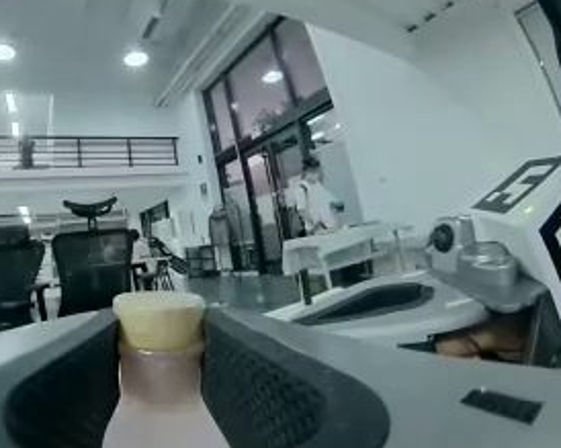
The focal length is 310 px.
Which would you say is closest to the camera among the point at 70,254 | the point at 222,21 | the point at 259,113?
the point at 70,254

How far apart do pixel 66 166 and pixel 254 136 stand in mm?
4140

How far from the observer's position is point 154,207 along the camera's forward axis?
7234mm

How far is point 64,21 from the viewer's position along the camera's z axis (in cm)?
395.8

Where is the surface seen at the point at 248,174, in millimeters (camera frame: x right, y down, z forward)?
(-622, -1001, 6394)

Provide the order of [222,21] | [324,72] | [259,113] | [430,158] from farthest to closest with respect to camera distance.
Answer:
[259,113], [222,21], [324,72], [430,158]

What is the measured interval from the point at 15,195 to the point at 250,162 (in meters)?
5.022

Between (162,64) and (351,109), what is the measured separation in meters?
4.775

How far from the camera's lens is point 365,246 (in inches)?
143.67

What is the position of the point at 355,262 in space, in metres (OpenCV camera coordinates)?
(0.770, 0.401, 3.402)

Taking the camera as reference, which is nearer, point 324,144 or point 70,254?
point 70,254

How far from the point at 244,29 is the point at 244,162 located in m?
2.644

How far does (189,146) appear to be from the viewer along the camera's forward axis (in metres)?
7.050

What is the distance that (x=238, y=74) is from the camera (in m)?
6.163

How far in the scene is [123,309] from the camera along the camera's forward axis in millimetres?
92

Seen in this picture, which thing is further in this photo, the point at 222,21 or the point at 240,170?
the point at 240,170

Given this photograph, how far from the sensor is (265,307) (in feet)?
13.158

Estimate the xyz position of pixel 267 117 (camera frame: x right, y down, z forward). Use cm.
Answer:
(-18.2, -201.4, 581.4)

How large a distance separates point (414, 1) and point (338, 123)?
88.98 inches

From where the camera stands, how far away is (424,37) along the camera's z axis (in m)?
3.288

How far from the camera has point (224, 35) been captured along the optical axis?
5413 mm

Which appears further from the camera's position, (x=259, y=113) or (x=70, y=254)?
(x=259, y=113)

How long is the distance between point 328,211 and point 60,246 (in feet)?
9.122
